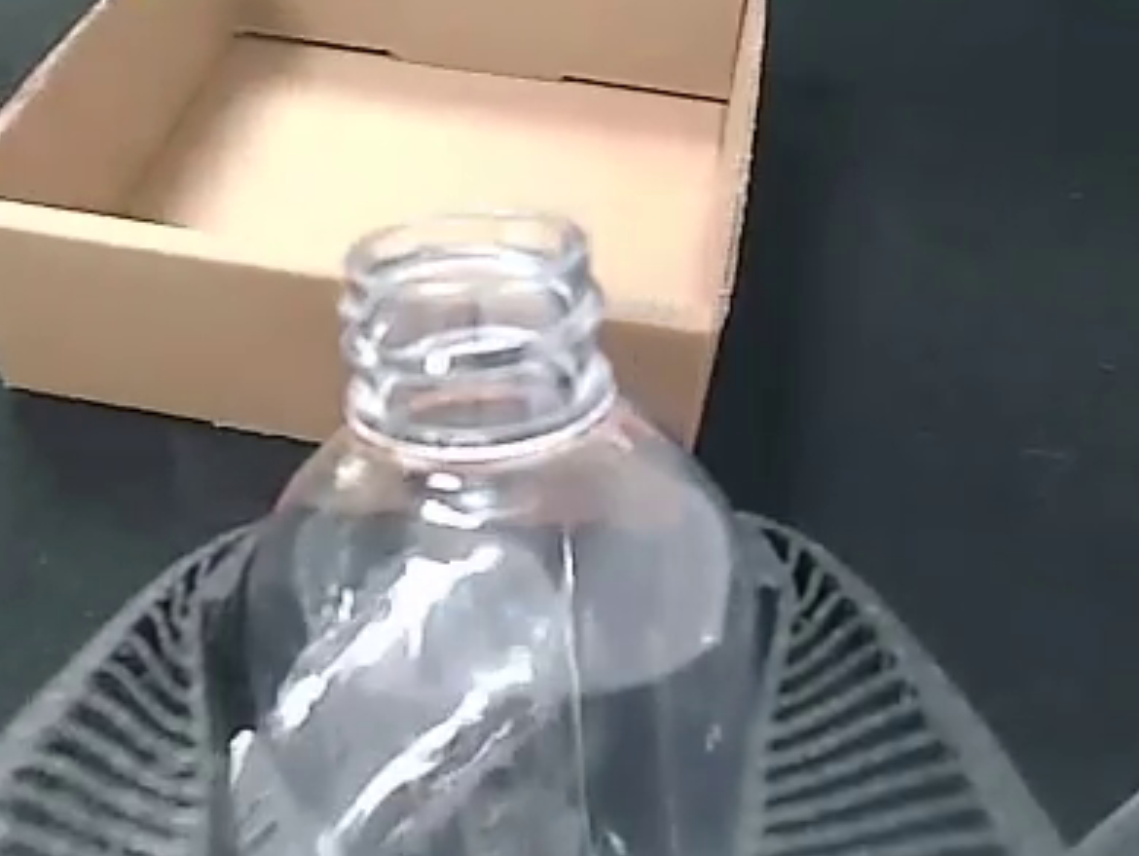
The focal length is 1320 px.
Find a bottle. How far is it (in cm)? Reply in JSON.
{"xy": [500, 620], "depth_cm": 10.1}
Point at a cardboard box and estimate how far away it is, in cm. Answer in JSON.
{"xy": [325, 62], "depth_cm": 40.1}
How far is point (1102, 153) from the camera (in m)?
0.354
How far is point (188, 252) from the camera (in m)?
0.261
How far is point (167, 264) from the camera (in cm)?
26.3
